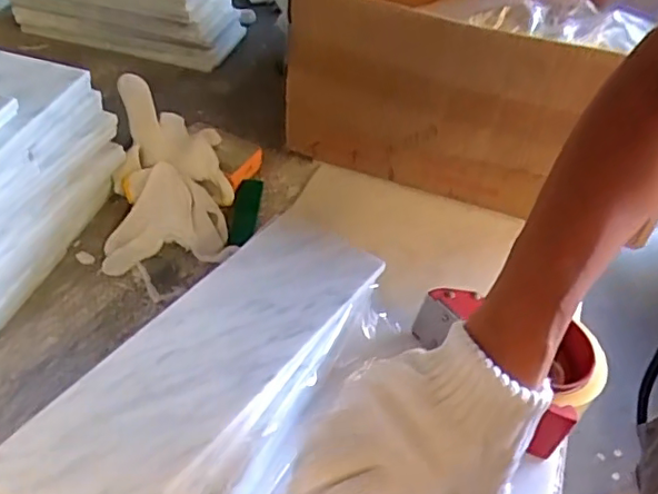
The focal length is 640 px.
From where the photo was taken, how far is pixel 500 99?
22.51 inches

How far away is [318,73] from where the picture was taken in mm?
624

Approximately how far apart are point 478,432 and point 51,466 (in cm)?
25.5

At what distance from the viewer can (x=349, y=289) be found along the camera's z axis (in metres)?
0.505

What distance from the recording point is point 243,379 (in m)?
0.440

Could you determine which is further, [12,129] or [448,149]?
[448,149]

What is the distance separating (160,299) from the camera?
1.924 ft

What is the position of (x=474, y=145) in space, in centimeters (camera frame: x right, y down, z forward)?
(14.1, -9.9, 62.7)

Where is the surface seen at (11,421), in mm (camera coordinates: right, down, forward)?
(-253, 138, 499)

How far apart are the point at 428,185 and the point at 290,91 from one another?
7.06 inches

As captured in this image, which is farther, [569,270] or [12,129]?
[12,129]

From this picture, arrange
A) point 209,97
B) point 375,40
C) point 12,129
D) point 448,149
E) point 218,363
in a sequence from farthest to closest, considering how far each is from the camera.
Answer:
point 209,97 > point 448,149 > point 375,40 > point 12,129 > point 218,363

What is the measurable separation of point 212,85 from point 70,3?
0.787 ft

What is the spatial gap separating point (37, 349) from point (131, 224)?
150 millimetres

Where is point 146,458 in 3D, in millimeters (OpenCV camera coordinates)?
(-113, 131, 391)

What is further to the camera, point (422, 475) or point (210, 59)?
point (210, 59)

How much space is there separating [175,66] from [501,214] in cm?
49.5

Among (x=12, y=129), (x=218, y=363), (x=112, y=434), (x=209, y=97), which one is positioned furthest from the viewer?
(x=209, y=97)

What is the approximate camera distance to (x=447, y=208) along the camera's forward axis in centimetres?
69.4

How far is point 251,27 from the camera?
933mm

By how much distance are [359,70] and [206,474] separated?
0.389 m

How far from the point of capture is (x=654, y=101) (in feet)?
1.150

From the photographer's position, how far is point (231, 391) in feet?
1.422
